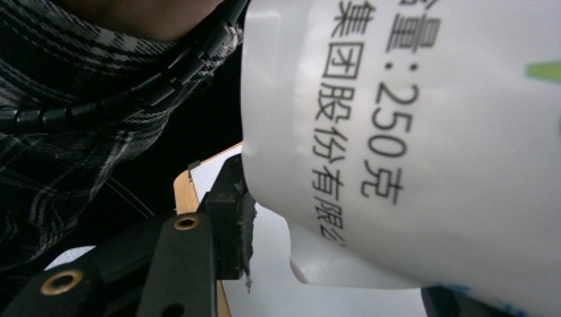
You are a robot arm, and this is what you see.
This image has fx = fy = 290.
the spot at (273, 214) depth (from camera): 28.6 centimetres
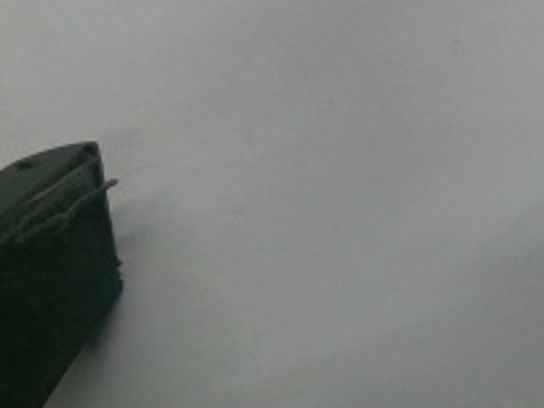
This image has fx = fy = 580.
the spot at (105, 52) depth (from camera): 11.8 centimetres
